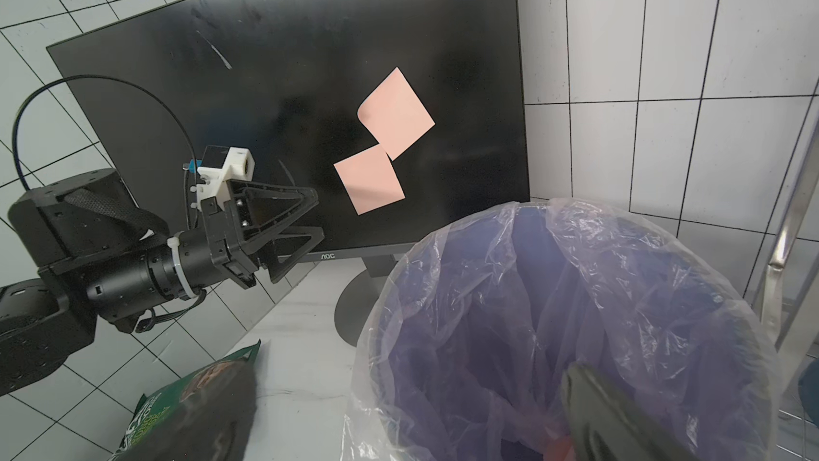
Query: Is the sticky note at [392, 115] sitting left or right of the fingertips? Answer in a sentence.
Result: The side of the gripper that the sticky note at [392, 115] is on is the left.
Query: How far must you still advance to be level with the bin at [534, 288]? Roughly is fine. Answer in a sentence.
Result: Projected onto the approach axis, the distance from the fingertips to the bin at [534, 288] comes to 21 cm.
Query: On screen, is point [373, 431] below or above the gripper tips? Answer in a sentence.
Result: Point [373, 431] appears below the gripper tips in the shot.
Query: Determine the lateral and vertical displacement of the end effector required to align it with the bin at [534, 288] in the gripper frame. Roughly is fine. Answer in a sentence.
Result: To line the gripper up with the bin at [534, 288] in its own frame, it should move 13 cm to the right and 16 cm down.
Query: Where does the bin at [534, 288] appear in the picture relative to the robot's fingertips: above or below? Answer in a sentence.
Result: In the picture, the bin at [534, 288] is above the robot's fingertips.
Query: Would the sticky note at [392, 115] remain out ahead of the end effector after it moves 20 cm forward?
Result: yes
